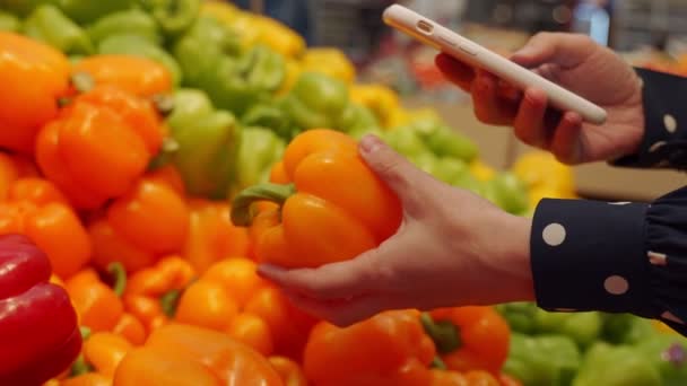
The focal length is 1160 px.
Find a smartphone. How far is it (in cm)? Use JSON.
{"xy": [489, 61], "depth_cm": 69.4}
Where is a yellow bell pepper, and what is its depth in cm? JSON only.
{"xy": [545, 172], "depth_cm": 131.9}
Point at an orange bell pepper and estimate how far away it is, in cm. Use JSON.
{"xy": [322, 204], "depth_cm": 67.8}
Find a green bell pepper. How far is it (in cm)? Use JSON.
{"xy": [203, 145], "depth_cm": 90.4}
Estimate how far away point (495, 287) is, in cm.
62.6
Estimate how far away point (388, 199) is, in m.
0.676
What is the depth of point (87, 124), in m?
0.813
